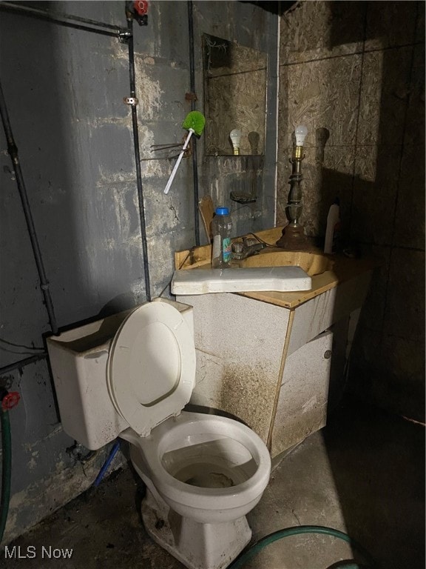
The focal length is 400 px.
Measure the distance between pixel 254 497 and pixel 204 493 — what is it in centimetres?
15

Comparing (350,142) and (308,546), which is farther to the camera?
(350,142)

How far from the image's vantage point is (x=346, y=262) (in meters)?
1.81

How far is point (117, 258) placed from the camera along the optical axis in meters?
1.52

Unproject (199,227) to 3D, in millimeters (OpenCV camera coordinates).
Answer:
(-63, -263, 1830)

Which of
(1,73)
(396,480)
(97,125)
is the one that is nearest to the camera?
(1,73)

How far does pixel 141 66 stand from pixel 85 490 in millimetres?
1649

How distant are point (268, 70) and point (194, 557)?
2.13 m

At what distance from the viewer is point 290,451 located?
5.94 ft

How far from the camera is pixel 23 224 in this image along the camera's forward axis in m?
1.23

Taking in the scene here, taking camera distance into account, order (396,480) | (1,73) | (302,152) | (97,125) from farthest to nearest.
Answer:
(302,152), (396,480), (97,125), (1,73)

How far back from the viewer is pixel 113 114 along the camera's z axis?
1396mm

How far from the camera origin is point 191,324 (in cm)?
154

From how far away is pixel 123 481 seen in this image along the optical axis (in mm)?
1678

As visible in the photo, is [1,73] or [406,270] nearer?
[1,73]

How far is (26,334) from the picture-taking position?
1.31m

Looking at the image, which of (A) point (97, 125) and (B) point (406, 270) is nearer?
(A) point (97, 125)

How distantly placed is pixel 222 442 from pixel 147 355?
432 millimetres

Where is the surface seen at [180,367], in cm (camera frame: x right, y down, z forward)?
(-12, 30, 146)

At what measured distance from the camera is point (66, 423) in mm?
1396

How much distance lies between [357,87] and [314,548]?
1888 mm

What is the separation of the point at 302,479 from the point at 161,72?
1732 mm

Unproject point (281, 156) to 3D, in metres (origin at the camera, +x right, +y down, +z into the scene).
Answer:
(0.37, -0.69, 2.16)
